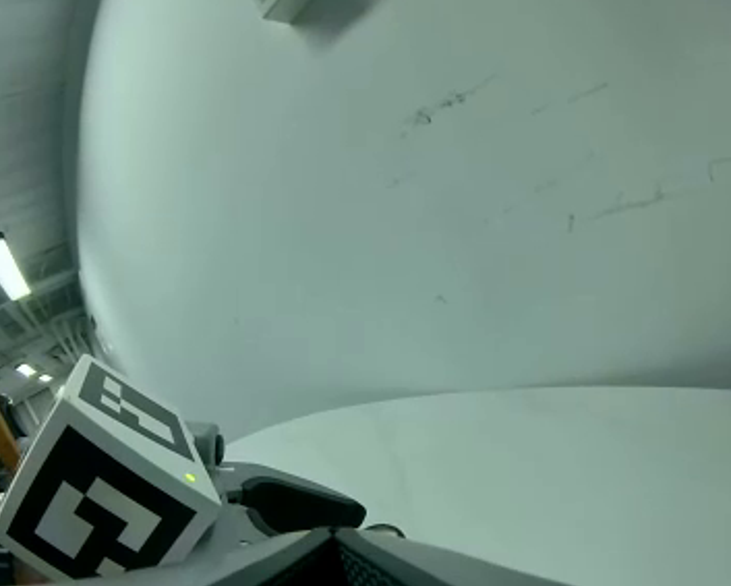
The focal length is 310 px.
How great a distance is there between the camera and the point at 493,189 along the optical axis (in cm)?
30.3

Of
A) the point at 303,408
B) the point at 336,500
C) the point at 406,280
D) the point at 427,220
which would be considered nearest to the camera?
the point at 336,500

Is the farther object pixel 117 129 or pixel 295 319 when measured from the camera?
pixel 117 129

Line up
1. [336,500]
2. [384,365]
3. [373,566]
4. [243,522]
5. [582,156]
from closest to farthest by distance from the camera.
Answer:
[373,566]
[243,522]
[336,500]
[582,156]
[384,365]

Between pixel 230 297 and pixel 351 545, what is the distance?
665 mm

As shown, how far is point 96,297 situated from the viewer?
2001 millimetres

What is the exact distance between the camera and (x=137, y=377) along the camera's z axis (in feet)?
6.539

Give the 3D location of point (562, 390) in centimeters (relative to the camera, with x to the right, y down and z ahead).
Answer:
(21.1, 9.2, 29.5)

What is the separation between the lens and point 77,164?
4.175 ft

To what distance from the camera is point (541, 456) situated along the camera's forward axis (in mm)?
215

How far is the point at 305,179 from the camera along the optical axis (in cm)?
44.1

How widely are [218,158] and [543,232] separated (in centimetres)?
53.0

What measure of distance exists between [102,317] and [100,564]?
2.949 m

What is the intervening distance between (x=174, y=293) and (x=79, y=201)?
131.4cm

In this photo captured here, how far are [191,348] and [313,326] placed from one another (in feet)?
2.182

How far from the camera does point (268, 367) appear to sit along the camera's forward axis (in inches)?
26.20

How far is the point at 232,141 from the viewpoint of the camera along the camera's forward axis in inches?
19.92

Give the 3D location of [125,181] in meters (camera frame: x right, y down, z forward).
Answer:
(-0.750, -0.406, 0.873)

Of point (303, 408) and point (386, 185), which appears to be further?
point (303, 408)

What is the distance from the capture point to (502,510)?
17.7 centimetres

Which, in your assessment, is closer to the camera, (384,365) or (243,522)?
(243,522)

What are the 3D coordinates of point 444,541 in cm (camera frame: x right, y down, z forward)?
(5.9, 16.5, 16.7)

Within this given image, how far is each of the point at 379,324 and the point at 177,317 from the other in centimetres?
81.9
